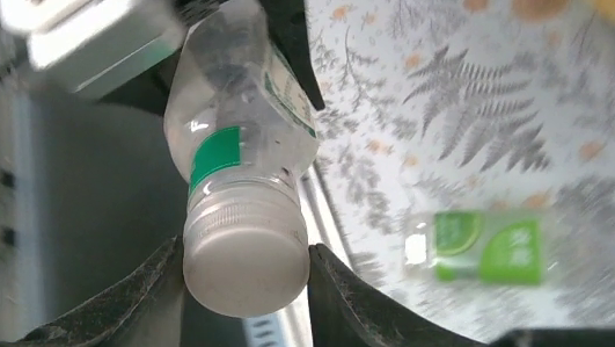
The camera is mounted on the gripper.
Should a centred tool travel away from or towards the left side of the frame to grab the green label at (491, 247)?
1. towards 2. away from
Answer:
2. away from
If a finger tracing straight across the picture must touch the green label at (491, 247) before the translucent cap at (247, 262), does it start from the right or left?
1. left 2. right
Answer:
2. right
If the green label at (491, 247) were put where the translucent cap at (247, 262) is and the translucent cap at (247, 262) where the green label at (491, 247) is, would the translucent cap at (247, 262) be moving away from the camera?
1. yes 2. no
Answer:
1. yes
